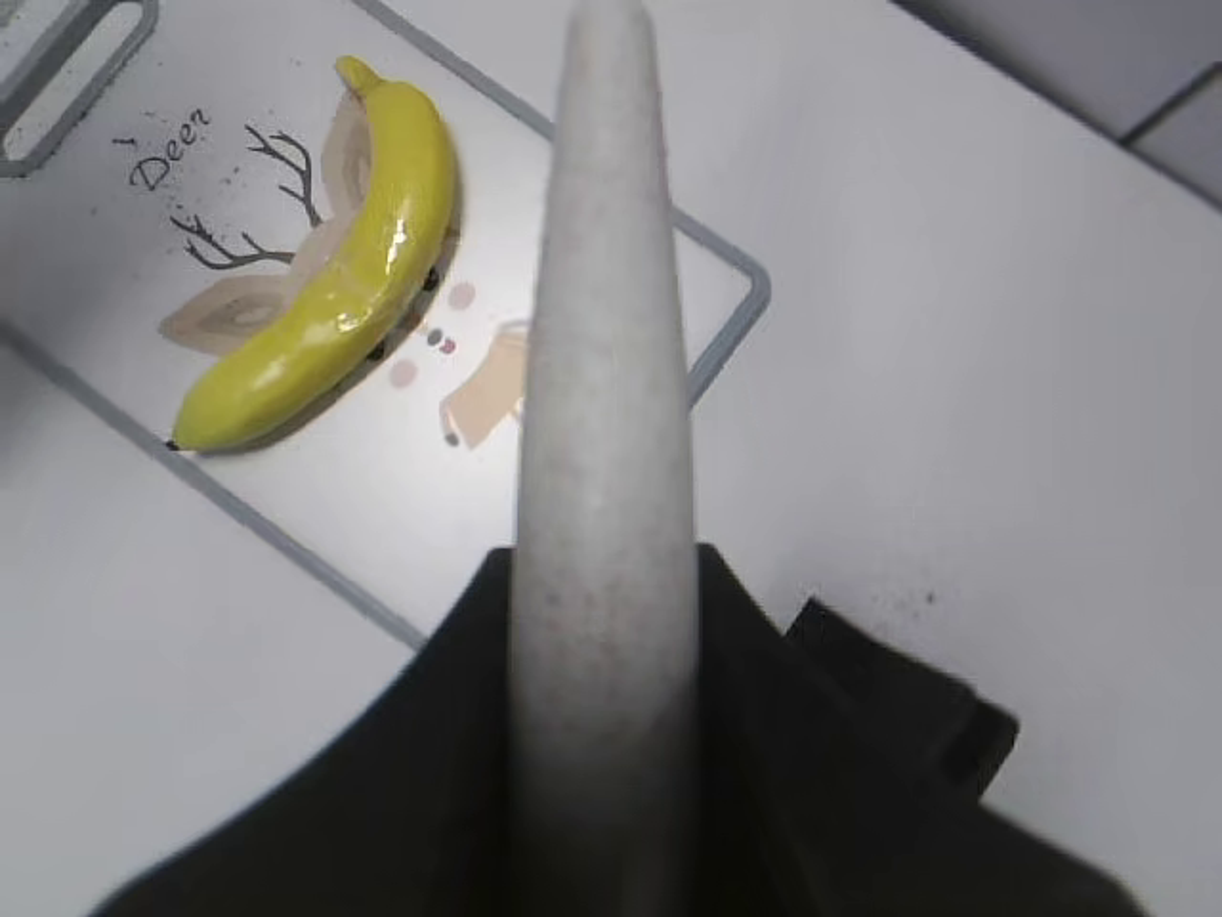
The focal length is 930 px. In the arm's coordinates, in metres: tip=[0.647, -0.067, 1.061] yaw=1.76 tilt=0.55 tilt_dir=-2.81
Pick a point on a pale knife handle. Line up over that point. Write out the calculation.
Pale knife handle: at (606, 383)
Spot straight below the gripper: (605, 620)
Error right in the image ≈ 0.003 m
Error up in the image ≈ 0.026 m
Image right, in the arm's axes = (cos(yaw), sin(yaw)) = (cos(1.76), sin(1.76)) = (-0.188, 0.982)
Image up, in the arm's axes = (-sin(yaw), cos(yaw)) = (-0.982, -0.188)
Move = error right · image right + error up · image up = 0.003 · (-0.188, 0.982) + 0.026 · (-0.982, -0.188) = (-0.026, -0.002) m
Target = tip + move = (0.647, -0.067) + (-0.026, -0.002) = (0.621, -0.069) m
Distance to move = √((-0.026)² + (-0.002)²) = 0.026 m
Already lined up (within 0.02 m)? 0.026 ≥ 0.02, so no
